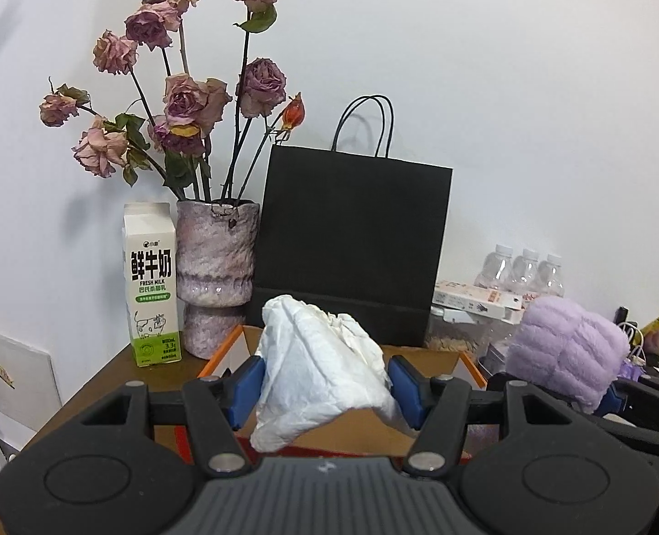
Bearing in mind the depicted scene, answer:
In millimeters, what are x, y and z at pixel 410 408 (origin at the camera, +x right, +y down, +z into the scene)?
(28, 48, 107)

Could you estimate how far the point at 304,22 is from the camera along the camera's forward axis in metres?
0.490

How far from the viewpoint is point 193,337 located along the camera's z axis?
492mm

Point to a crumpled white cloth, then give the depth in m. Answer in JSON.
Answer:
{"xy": [318, 368], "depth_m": 0.122}

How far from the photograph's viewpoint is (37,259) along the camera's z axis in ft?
1.884

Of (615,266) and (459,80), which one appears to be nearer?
(459,80)

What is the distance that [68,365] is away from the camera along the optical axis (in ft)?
2.072

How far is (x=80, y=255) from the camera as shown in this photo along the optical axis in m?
0.575

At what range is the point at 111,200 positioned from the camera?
554mm

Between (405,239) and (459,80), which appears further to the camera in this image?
(459,80)

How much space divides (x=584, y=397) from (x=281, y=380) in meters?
0.126

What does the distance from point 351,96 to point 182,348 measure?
50.2 centimetres

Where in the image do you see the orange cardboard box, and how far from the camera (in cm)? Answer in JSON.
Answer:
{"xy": [467, 365], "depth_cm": 43.5}

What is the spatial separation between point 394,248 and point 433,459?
411 mm

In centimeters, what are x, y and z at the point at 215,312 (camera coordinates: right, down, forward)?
(-16.7, 6.5, 48.2)

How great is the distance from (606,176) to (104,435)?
2.762ft

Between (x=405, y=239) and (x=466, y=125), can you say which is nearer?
(x=405, y=239)

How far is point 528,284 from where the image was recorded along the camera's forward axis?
57.1 centimetres

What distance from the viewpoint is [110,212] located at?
1.832ft
